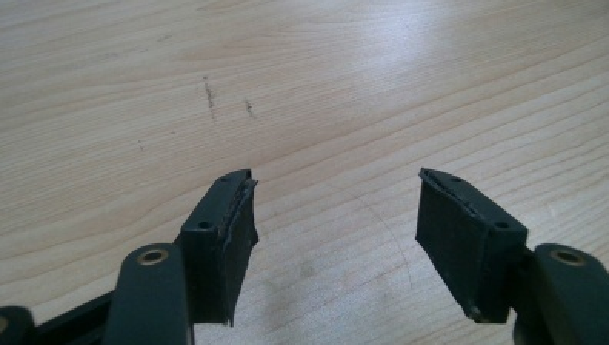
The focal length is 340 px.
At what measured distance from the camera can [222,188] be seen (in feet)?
0.293

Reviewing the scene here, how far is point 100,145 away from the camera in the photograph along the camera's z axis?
0.190 metres

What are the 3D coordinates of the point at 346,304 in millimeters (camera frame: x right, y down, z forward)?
(17, 53, 133)

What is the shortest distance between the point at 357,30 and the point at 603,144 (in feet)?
0.508

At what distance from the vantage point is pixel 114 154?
0.185 meters

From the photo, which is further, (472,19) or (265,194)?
(472,19)

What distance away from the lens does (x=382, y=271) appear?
0.457 feet

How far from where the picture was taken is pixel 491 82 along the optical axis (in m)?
0.196

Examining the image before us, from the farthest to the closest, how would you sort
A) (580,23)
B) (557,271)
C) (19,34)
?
(19,34) > (580,23) > (557,271)

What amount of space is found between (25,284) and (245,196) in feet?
0.426

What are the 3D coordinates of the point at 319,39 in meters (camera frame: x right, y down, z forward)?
(0.010, -0.091, 0.228)

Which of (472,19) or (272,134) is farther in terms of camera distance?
(472,19)

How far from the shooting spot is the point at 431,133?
17.8 centimetres

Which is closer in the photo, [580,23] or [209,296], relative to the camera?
[209,296]

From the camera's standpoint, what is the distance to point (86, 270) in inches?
5.84

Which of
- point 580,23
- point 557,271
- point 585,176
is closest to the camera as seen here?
point 557,271

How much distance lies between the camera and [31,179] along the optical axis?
0.588ft

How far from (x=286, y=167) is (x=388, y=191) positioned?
5.2cm

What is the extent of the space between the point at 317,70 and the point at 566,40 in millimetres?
159

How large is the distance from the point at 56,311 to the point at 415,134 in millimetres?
186

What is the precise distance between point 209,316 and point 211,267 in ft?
0.040

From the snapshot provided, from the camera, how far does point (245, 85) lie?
208 millimetres

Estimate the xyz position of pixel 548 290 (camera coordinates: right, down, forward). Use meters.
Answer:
(0.044, 0.021, 0.061)
